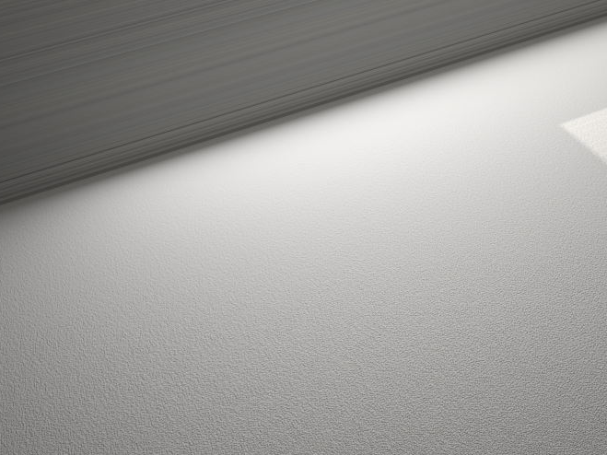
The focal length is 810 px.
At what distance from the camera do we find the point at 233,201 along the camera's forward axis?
2.97m

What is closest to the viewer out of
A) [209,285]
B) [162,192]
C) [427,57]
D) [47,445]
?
[47,445]

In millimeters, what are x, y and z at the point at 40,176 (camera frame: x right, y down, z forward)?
(-1116, -219, 3487)

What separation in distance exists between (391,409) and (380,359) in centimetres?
18

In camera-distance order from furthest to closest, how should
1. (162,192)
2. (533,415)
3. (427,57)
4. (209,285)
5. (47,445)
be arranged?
1. (427,57)
2. (162,192)
3. (209,285)
4. (47,445)
5. (533,415)

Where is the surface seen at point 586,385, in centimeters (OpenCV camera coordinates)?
(58, 32, 170)

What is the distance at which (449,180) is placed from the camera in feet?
8.97

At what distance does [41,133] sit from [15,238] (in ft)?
1.77

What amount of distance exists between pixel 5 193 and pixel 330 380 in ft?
6.88

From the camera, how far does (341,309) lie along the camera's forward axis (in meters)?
2.17

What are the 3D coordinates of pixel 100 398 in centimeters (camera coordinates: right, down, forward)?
(-49, 41, 205)

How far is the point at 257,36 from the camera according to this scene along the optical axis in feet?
11.7

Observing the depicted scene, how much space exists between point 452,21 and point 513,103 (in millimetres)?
794

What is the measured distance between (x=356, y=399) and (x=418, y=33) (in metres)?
2.43

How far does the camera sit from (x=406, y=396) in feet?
5.90

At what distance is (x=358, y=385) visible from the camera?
1869mm

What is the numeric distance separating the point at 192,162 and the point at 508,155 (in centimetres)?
134

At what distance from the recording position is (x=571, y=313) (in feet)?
6.32

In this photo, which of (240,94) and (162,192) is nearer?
(162,192)

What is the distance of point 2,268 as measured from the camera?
9.44 ft

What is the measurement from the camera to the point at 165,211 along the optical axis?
9.93ft

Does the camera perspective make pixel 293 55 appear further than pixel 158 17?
Yes

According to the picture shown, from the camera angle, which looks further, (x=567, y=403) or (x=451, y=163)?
(x=451, y=163)
